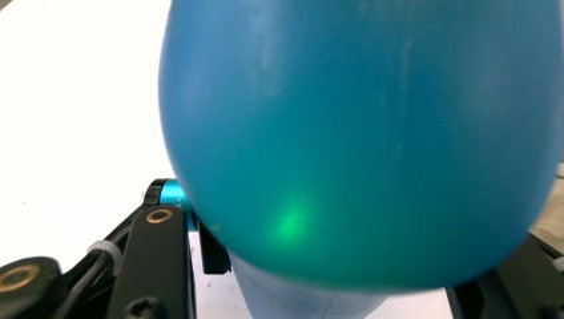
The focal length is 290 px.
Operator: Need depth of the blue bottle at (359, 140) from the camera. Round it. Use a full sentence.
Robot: The camera is separated from the blue bottle at (359, 140) by 5cm.
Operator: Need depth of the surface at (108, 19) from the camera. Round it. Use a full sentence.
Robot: The camera is separated from the surface at (108, 19) by 37cm.
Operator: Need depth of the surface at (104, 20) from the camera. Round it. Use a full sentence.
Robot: The camera is separated from the surface at (104, 20) by 37cm.
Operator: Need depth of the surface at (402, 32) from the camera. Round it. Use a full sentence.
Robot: The camera is separated from the surface at (402, 32) by 5cm.
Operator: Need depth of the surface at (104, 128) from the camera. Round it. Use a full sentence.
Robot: The camera is separated from the surface at (104, 128) by 27cm.
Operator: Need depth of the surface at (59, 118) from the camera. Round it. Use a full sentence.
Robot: The camera is separated from the surface at (59, 118) by 28cm.
